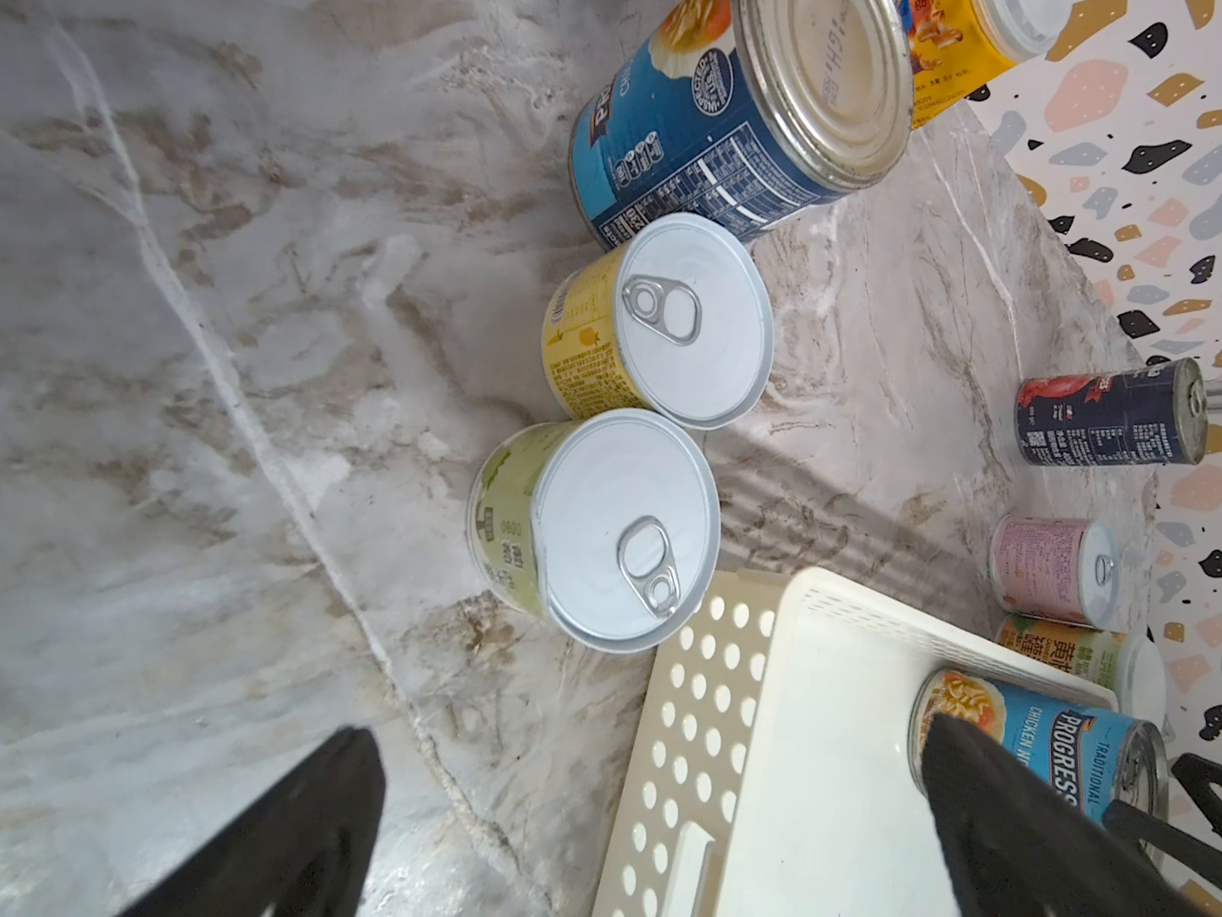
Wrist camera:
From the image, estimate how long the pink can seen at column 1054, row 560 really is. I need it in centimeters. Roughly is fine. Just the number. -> 10
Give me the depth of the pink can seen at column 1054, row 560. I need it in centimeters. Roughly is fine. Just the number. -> 41
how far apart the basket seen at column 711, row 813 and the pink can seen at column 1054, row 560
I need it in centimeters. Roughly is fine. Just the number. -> 35
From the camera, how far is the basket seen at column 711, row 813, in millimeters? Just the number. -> 195
